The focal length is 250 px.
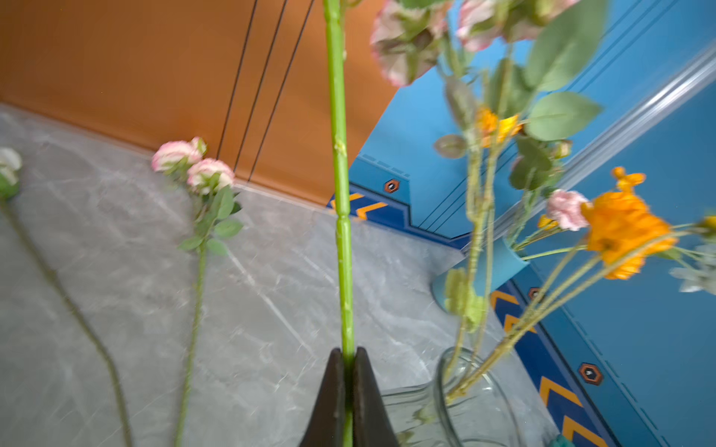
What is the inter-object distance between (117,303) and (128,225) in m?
0.116

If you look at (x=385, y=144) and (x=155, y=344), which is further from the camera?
(x=385, y=144)

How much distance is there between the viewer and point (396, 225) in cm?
79.0

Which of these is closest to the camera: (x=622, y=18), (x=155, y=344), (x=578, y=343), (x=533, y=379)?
(x=155, y=344)

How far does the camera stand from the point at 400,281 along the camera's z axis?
0.620 metres

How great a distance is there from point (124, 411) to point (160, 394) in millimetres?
30

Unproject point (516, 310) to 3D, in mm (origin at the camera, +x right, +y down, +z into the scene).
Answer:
(522, 267, 778)

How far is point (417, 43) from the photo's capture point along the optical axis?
0.231 meters

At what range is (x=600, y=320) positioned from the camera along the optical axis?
61.5 cm

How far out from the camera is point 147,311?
0.319m

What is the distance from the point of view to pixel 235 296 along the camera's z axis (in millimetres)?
389

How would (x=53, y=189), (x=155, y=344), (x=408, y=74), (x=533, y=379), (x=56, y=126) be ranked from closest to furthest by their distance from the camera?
1. (x=408, y=74)
2. (x=155, y=344)
3. (x=53, y=189)
4. (x=56, y=126)
5. (x=533, y=379)

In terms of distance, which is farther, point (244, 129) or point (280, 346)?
point (244, 129)

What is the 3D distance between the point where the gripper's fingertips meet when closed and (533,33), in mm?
227

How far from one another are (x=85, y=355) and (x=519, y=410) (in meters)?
0.764

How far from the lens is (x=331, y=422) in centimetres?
6.2

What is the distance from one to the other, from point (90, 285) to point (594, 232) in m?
0.558

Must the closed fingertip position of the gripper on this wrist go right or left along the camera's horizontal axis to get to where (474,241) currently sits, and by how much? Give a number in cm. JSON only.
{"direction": "right", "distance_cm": 10.2}

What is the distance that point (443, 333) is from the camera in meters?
0.581

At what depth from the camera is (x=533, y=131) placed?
0.185m

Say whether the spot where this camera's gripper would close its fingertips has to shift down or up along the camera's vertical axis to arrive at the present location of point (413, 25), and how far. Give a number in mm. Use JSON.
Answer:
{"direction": "up", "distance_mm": 214}

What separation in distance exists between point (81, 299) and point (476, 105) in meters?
0.454

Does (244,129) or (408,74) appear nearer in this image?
(408,74)

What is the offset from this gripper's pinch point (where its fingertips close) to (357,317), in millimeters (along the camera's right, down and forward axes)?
(18, 128, 390)

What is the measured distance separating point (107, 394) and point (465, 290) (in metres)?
0.386

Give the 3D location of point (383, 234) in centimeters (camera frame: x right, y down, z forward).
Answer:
(9.7, 4.0, 71.1)

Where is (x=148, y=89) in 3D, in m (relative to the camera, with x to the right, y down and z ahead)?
(-0.341, -0.207, 0.427)
